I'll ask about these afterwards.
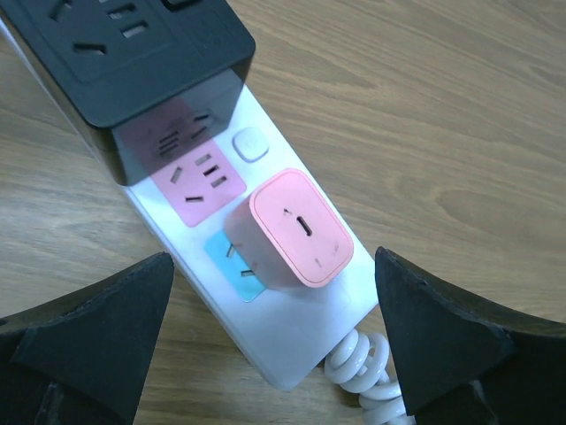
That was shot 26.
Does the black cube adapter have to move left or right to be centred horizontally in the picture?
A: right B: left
A
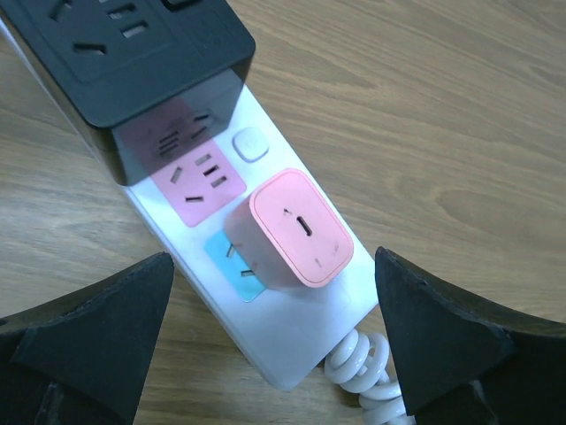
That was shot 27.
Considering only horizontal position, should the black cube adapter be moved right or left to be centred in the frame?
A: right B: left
A
